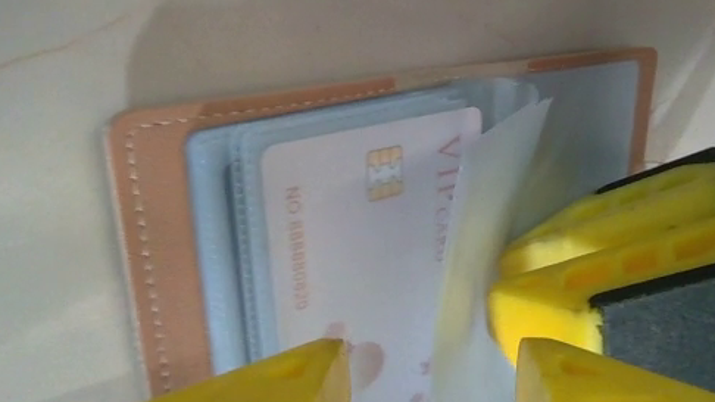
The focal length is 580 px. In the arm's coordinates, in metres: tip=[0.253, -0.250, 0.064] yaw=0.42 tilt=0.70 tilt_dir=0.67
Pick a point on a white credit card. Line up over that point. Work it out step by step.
White credit card: pixel (358, 198)
Going straight down, the gripper lands at: (316, 278)
Error right in the picture: about 0.011 m
Error up in the picture: about 0.016 m
Picture right, in the arm's axes = (cos(yaw), sin(yaw)) = (cos(0.42), sin(0.42)) = (0.913, 0.408)
Picture up, in the arm's axes = (-sin(yaw), cos(yaw)) = (-0.408, 0.913)
Move = error right * picture right + error up * picture up = 0.011 * (0.913, 0.408) + 0.016 * (-0.408, 0.913) = (0.004, 0.019) m
New position = tip + move = (0.253, -0.250) + (0.004, 0.019) = (0.257, -0.231) m
Length of the move = sqrt(0.004^2 + 0.019^2) = 0.019 m
Lined up already (within 0.02 m)? 0.019 < 0.02, so yes
